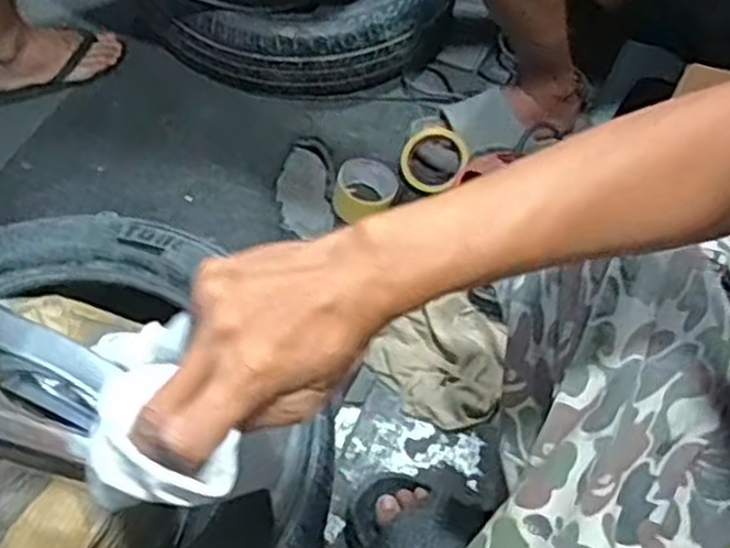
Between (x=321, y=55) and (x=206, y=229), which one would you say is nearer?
(x=206, y=229)

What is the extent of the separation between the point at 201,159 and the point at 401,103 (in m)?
0.329

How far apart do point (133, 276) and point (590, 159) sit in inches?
22.73

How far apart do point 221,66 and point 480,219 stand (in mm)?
957

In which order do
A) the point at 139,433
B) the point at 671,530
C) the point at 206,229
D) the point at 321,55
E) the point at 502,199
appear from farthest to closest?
the point at 321,55 → the point at 206,229 → the point at 671,530 → the point at 502,199 → the point at 139,433

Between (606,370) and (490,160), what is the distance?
612 millimetres

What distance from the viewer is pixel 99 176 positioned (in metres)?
1.155

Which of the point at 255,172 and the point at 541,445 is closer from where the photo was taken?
the point at 541,445

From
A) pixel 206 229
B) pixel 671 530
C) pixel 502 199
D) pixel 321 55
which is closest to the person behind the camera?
pixel 502 199

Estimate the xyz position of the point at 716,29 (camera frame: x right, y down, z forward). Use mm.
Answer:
(436, -304, 1033)

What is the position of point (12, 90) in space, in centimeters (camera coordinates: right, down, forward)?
(-54.9, -28.5, 125.2)

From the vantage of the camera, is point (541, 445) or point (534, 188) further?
point (541, 445)

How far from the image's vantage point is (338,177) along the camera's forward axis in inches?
45.05

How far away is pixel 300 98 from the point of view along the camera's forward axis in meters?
1.285

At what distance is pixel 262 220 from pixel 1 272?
377mm

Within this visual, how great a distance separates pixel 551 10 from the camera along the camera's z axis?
1.024 metres

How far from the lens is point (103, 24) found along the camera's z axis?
55.84 inches

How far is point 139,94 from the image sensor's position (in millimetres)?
1286

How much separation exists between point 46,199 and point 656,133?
0.923 meters

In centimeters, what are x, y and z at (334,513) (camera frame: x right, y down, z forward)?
(-3.3, 25.7, 87.6)

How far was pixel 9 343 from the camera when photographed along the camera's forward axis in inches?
19.42

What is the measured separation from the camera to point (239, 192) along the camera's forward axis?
1.165 metres

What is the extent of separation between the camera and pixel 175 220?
44.44 inches
